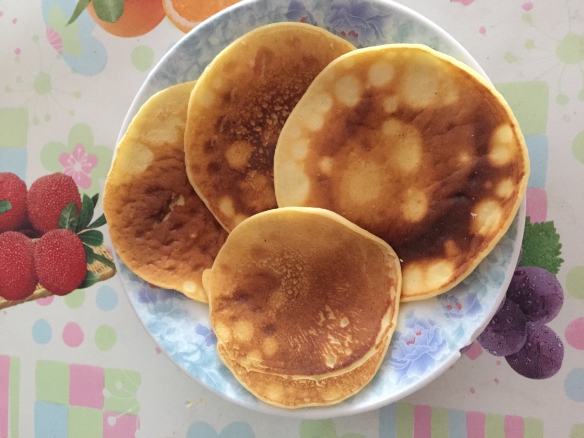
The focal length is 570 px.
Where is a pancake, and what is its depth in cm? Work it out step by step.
Location: (407, 158)
Edges: (307, 90), (506, 228)
Span in the image = sqrt((506 - 307)^2 + (228 - 90)^2) = 242 px
Physical span: about 12.7 cm
Depth = focal length * physical span / span in the image = 570 * 12.7 / 242 = 29.9 cm
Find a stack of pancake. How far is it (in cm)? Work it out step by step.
Location: (314, 198)
Edges: (124, 262), (518, 131)
Span in the image = sqrt((518 - 124)^2 + (262 - 131)^2) = 415 px
Physical span: about 22.5 cm
Depth = focal length * physical span / span in the image = 570 * 22.5 / 415 = 30.9 cm
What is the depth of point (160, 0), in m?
0.363
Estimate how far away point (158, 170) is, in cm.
32.4
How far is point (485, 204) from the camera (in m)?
0.295
